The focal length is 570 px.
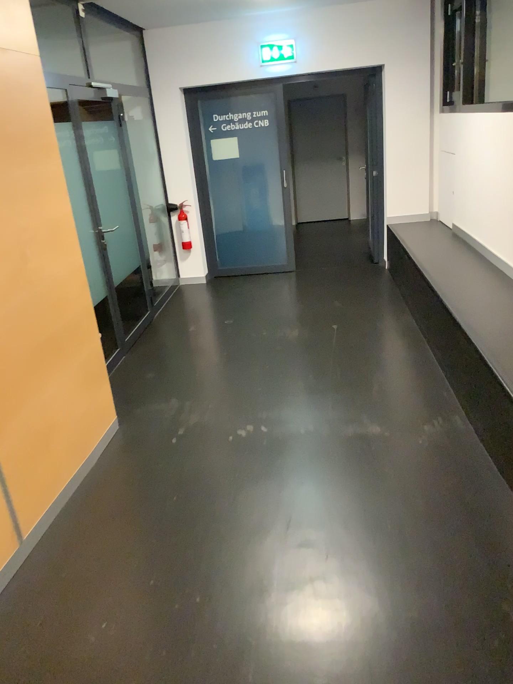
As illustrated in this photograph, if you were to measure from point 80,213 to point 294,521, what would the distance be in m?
2.68

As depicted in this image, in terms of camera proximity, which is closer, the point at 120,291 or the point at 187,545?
the point at 187,545

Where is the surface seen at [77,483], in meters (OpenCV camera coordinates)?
(-0.88, 0.74, 2.81)

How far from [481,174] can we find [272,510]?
10.5 ft

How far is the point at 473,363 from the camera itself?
10.1 ft

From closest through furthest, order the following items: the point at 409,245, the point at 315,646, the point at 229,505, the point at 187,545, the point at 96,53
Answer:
the point at 315,646
the point at 187,545
the point at 229,505
the point at 96,53
the point at 409,245

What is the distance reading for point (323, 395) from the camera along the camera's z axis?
3.56 metres

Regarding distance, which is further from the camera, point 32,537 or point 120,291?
point 120,291

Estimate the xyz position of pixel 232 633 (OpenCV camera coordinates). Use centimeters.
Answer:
(-7, 97, 184)

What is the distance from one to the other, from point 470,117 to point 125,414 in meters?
3.42

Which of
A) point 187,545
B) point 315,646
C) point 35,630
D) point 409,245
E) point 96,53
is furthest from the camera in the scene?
point 409,245

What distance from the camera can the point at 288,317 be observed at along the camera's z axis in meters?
4.99

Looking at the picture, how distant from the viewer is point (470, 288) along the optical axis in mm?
3689

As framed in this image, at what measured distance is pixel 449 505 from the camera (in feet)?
7.89

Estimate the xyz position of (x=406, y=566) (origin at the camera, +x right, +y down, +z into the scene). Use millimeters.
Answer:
(549, 844, 2062)

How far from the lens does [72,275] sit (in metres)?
2.92

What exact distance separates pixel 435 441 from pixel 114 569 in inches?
66.9

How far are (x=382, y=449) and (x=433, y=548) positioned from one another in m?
0.80

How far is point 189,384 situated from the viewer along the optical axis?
393cm

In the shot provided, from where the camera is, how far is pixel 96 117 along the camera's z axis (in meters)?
4.25

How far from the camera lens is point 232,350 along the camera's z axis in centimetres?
444

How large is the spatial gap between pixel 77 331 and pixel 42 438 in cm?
64
